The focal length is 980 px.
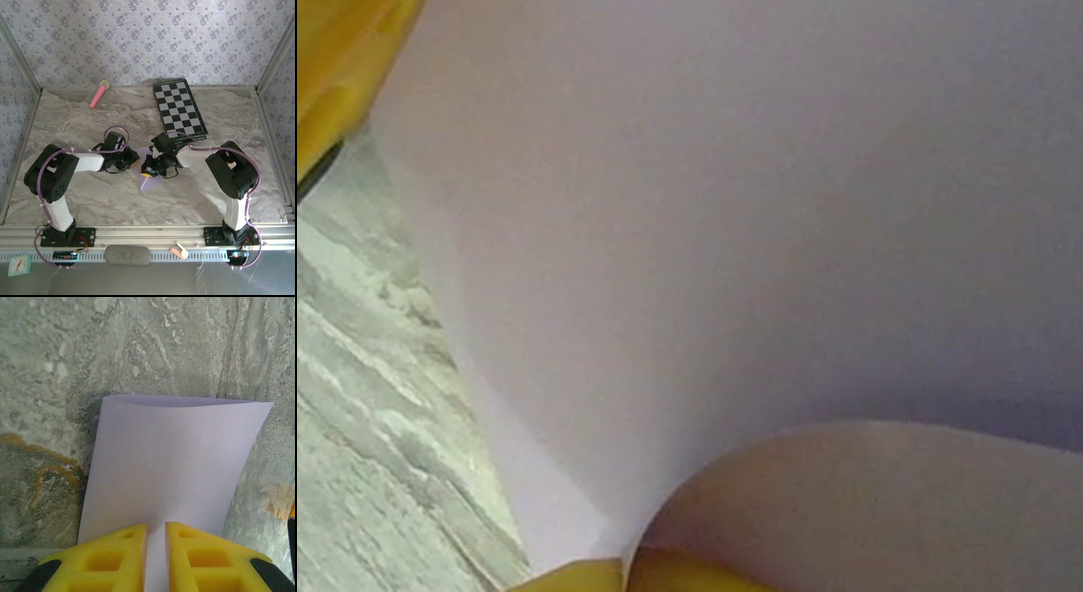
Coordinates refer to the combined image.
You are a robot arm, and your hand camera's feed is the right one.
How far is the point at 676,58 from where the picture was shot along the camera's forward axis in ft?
0.24

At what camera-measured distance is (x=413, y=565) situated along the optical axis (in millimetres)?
149

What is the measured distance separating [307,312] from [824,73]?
9.4 centimetres

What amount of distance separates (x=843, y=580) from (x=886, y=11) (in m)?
0.05

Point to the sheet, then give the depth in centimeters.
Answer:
(934, 86), 6.2 centimeters

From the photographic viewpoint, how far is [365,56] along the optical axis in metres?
0.09

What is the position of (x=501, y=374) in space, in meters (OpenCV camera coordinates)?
(-0.021, 0.009, 0.109)

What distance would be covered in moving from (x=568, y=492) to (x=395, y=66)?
50 mm

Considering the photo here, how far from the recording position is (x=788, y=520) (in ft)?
0.28

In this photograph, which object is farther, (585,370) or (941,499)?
(585,370)

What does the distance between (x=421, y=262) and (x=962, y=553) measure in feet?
0.21

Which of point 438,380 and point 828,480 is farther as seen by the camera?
point 438,380

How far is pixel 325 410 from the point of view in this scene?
145mm

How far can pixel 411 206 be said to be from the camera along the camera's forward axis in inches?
4.16

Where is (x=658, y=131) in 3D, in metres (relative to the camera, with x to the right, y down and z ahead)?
(-0.003, -0.013, 0.078)

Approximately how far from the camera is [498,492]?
121mm

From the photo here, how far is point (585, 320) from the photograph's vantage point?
95mm
